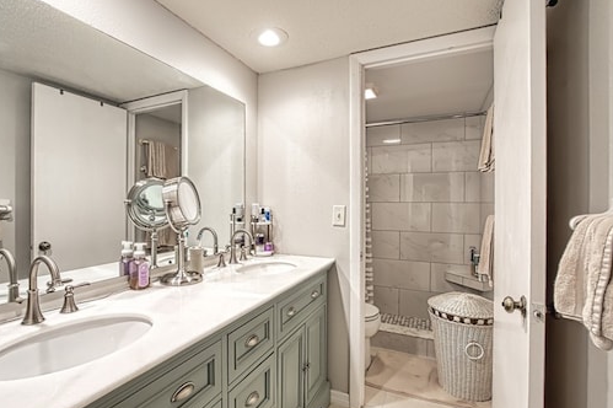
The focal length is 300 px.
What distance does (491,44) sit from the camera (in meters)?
1.64

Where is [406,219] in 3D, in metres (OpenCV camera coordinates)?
(1.01, 0.16, 3.20)

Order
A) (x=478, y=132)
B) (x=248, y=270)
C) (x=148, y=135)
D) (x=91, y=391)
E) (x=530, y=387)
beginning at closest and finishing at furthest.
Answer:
(x=91, y=391)
(x=530, y=387)
(x=148, y=135)
(x=248, y=270)
(x=478, y=132)

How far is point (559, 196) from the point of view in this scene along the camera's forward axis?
1.14 meters

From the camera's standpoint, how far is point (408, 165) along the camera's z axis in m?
3.18

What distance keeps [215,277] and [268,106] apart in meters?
1.23

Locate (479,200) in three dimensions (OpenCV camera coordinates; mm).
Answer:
(1597, -24, 2932)

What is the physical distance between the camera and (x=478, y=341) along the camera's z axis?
191cm

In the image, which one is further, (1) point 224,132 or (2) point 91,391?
(1) point 224,132

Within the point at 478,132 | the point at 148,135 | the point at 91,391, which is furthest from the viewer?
the point at 478,132

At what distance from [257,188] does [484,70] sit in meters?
1.75

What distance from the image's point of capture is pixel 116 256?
123 cm

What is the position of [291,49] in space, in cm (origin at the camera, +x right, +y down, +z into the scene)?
(-9, -90, 181)

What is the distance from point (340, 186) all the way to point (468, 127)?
181 cm

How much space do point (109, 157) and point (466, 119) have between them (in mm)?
2971

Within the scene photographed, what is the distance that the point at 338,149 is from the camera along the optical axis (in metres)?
1.90

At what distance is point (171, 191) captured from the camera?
4.44ft

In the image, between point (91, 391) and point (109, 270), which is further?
point (109, 270)

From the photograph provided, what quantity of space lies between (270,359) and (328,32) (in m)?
1.62

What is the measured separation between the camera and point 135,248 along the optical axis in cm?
127

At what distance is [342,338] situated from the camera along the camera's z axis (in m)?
1.88

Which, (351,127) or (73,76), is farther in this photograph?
(351,127)

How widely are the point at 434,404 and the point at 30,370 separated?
2.07m
